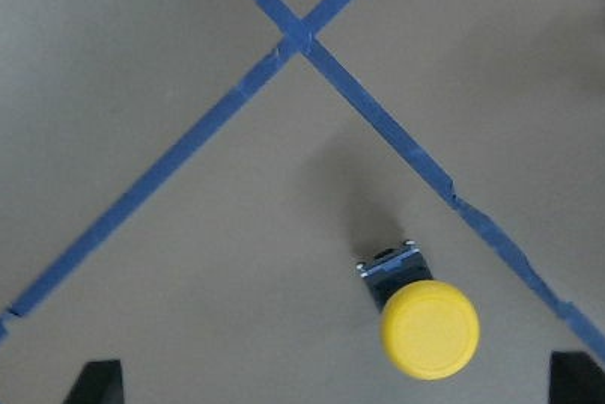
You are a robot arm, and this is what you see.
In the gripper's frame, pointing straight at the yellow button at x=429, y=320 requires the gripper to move down.
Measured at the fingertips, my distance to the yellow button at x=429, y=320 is 5.1 in.
